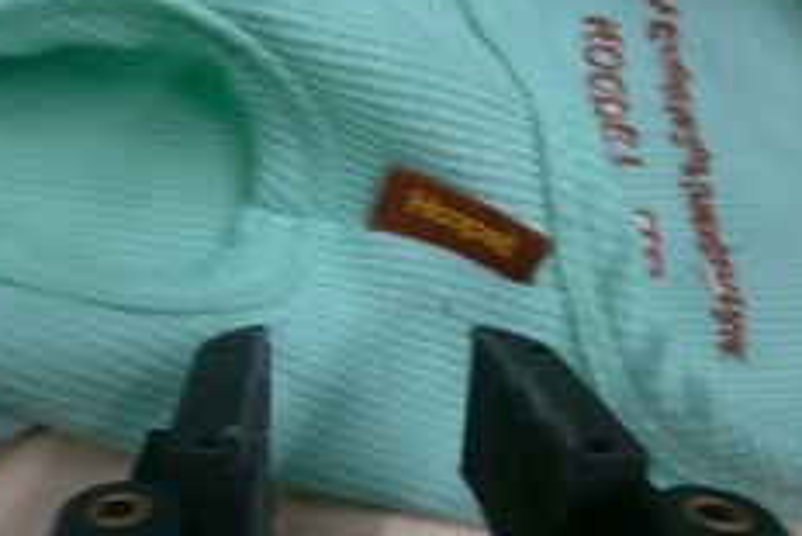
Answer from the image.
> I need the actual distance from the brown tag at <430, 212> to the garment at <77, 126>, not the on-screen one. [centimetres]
~5.9 centimetres
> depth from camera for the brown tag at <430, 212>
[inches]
~5.0 inches
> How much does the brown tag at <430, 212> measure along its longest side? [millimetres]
~29 millimetres
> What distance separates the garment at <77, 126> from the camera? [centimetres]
~11.6 centimetres
